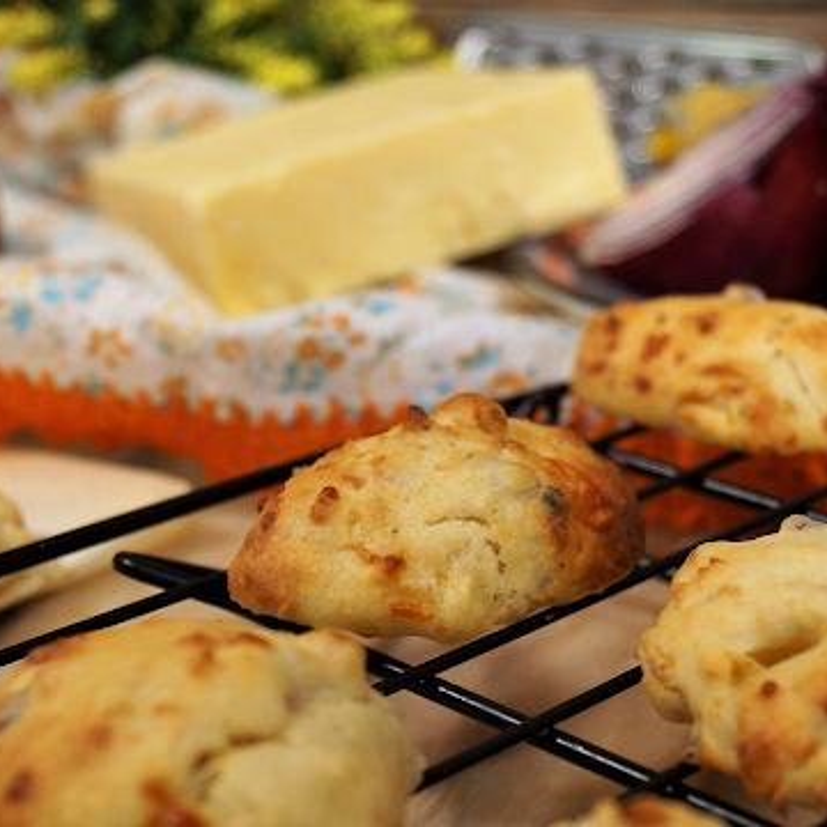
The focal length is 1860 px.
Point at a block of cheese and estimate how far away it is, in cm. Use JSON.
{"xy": [368, 180], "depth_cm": 41.2}
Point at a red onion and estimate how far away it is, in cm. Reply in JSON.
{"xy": [759, 196], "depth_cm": 37.6}
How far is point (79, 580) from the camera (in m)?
0.30
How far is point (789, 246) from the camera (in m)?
0.37
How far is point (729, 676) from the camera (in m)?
0.23
